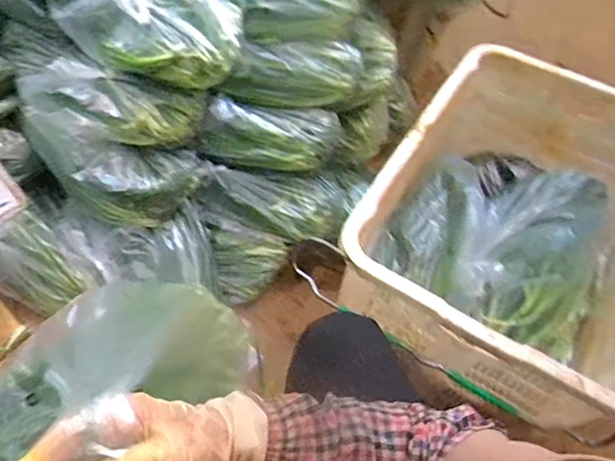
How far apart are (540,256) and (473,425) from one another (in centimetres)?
56.2

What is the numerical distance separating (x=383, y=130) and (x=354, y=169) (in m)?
0.132

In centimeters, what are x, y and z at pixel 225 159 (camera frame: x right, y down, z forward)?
(-16.8, -14.4, 101.6)

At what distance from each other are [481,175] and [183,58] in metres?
0.706

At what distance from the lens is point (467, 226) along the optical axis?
0.942 metres

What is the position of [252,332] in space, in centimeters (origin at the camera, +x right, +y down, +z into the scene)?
(-11.6, 21.2, 103.9)

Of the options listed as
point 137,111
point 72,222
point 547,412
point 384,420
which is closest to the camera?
point 384,420

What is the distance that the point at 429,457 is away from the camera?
1.231ft

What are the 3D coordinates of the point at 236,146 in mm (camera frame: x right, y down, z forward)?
(-145, -168, 1010)

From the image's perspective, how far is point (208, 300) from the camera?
59.5 centimetres

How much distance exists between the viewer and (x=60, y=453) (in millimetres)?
279

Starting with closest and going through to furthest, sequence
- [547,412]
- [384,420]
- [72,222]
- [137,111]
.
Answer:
1. [384,420]
2. [547,412]
3. [137,111]
4. [72,222]

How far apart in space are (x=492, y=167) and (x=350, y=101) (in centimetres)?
36.1

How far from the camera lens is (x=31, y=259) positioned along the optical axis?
3.018 ft

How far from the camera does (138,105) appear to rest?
881 millimetres

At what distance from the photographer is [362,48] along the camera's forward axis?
1.136 meters

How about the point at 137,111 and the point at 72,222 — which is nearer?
the point at 137,111

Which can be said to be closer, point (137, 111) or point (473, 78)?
point (137, 111)

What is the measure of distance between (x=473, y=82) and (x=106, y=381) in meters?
0.945

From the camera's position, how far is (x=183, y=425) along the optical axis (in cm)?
30.6

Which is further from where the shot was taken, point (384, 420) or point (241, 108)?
point (241, 108)

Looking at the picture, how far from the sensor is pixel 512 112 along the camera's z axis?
3.865ft

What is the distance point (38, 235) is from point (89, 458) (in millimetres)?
759
